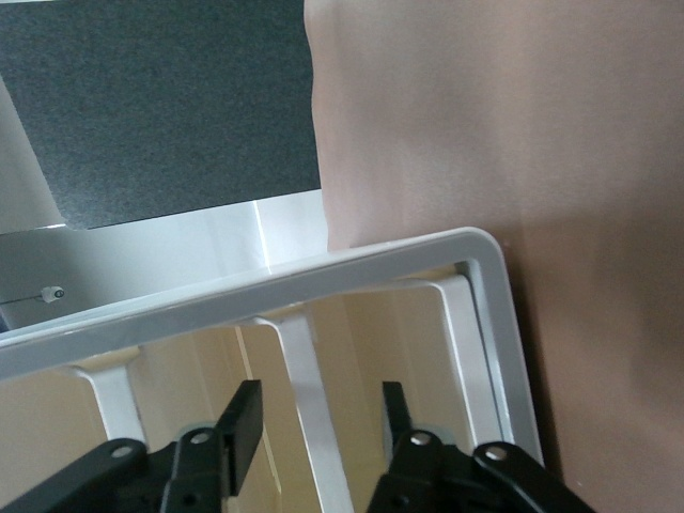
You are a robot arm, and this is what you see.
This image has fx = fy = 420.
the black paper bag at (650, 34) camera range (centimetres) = Not found
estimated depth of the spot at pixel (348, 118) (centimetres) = 39
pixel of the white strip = (311, 397)
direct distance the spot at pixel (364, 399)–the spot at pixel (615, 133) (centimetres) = 14
